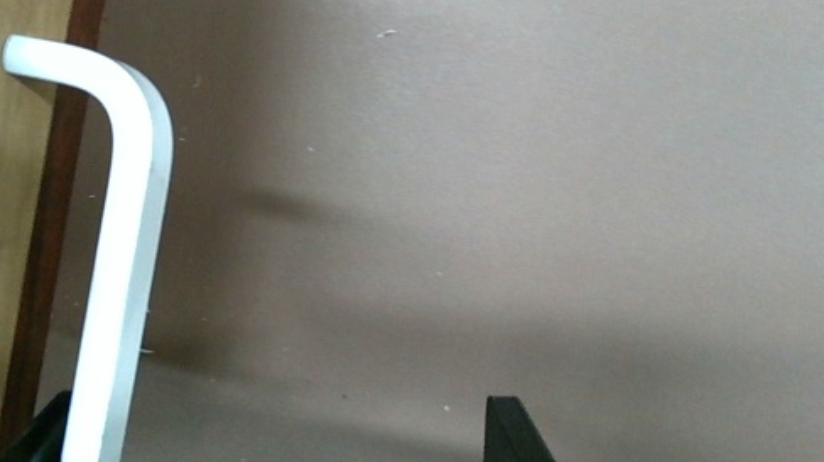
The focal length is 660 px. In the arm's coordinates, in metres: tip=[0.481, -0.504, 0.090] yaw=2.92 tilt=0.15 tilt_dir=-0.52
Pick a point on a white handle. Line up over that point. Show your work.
White handle: at (140, 161)
Spot straight below the gripper: (348, 304)
Offset right in the image ≈ -0.013 m
Offset up in the image ≈ 0.066 m
Image right, in the arm's axes = (cos(yaw), sin(yaw)) = (cos(2.92), sin(2.92)) = (-0.976, 0.220)
Image up, in the arm's axes = (-sin(yaw), cos(yaw)) = (-0.220, -0.976)
Move = offset right × image right + offset up × image up = -0.013 × (-0.976, 0.220) + 0.066 × (-0.220, -0.976) = (-0.002, -0.067) m
Target = tip + move = (0.481, -0.504) + (-0.002, -0.067) = (0.479, -0.571) m
Distance to move = √((-0.002)² + (-0.067)²) = 0.067 m
Already lined up (within 0.02 m)? 0.067 ≥ 0.02, so no
